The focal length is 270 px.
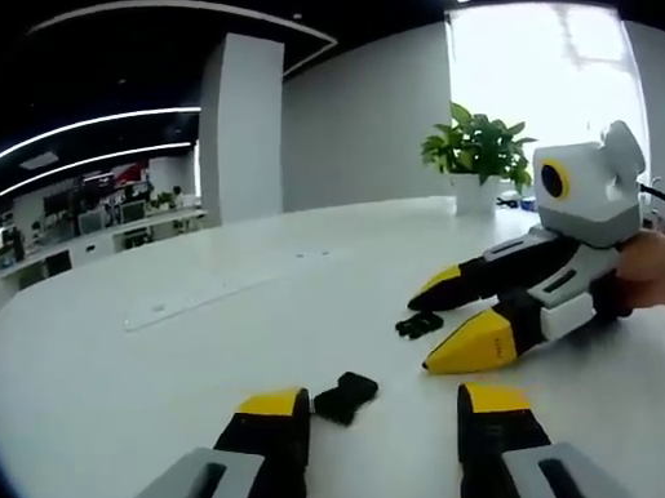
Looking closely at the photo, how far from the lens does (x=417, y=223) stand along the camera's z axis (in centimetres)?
60.9

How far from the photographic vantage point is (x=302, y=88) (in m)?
3.054

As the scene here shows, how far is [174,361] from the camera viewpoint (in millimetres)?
151

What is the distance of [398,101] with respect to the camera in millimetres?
2269

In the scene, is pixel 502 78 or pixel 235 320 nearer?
pixel 235 320

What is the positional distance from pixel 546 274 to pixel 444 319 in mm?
85

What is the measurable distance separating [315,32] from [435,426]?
3.116 metres

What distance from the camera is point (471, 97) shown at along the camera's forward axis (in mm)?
1868

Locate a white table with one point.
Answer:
[145,364]

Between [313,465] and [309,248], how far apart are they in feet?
1.181

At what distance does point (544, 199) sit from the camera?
0.135m

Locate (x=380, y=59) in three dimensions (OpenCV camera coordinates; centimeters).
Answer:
(39.4, -192.6, 227.2)

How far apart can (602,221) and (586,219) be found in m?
0.011

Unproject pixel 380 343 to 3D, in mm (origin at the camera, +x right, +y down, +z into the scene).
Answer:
(29, 60, 164)

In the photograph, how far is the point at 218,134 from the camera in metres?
1.960

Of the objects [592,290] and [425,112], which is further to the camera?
[425,112]

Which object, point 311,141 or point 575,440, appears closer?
point 575,440

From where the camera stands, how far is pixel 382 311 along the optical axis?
20.6 centimetres
